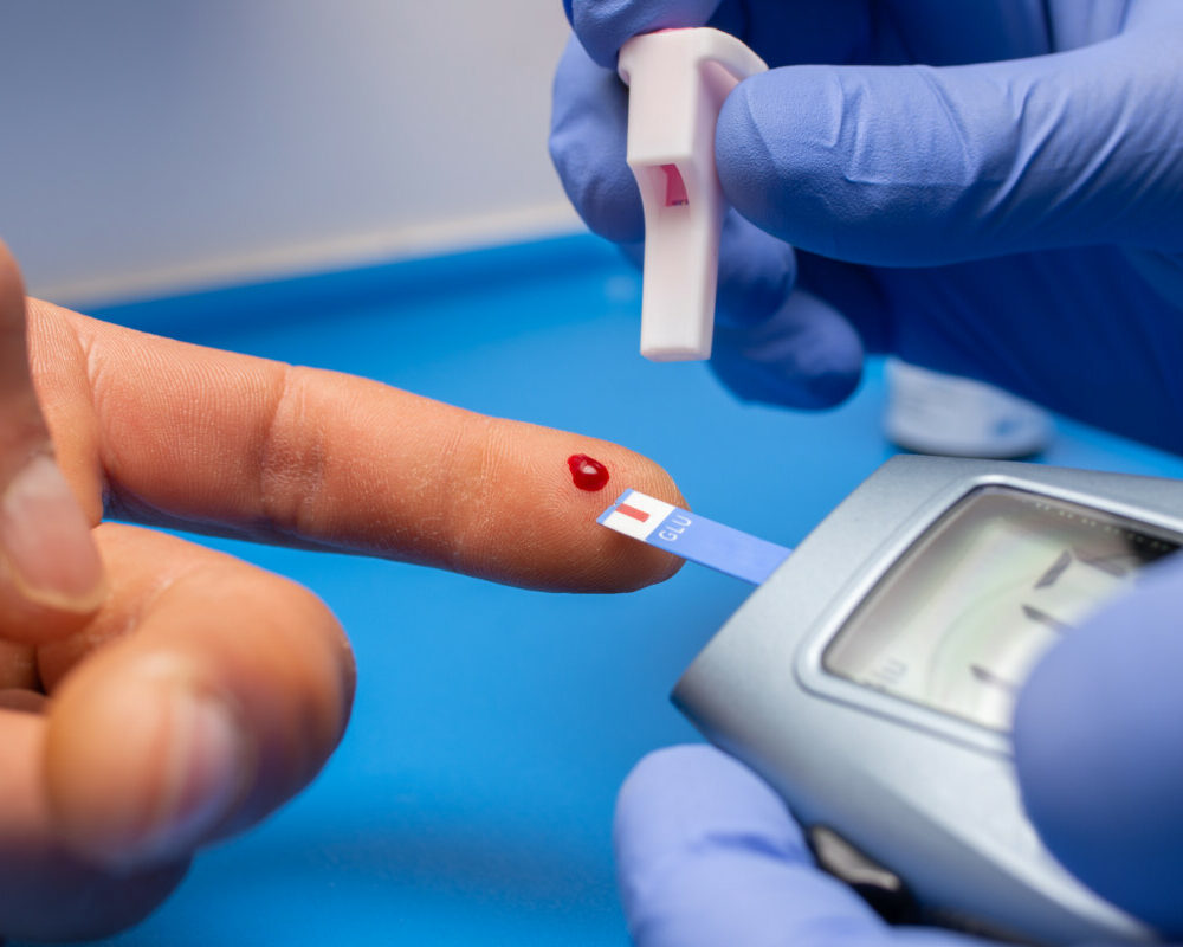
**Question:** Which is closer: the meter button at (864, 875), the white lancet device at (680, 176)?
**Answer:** The meter button.

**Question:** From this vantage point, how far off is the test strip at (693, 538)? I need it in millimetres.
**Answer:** ~145 mm.

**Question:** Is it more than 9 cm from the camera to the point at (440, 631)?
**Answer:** Yep.

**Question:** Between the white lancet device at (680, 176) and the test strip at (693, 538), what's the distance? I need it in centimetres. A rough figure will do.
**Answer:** ~4 cm.

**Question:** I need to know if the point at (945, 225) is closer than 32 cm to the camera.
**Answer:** Yep.

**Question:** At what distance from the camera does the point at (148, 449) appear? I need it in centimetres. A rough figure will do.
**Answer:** ~15 cm.

